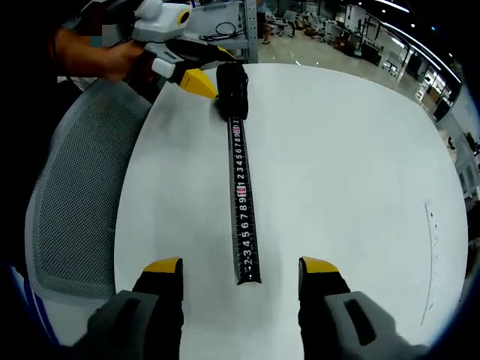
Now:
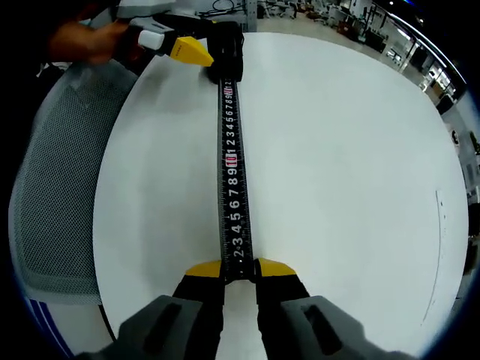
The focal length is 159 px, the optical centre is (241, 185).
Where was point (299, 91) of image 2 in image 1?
[297, 120]
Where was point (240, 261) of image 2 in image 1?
[249, 267]
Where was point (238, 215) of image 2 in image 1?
[247, 233]
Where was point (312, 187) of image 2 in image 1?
[308, 206]
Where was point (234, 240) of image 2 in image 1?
[244, 252]
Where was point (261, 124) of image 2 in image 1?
[265, 152]
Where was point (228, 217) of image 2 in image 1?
[240, 234]
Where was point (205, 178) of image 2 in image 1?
[219, 200]
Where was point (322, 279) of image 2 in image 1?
hidden
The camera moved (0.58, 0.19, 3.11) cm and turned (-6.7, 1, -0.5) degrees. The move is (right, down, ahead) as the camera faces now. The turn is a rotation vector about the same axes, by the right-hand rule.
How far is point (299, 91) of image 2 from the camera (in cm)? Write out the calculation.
Same point in image 1: (297, 120)
Lens distortion: too large to triangulate
Depth ≈ 17.9 cm
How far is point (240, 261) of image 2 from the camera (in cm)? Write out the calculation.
Same point in image 1: (249, 267)
Lens distortion: too large to triangulate
Depth ≈ 10.5 cm
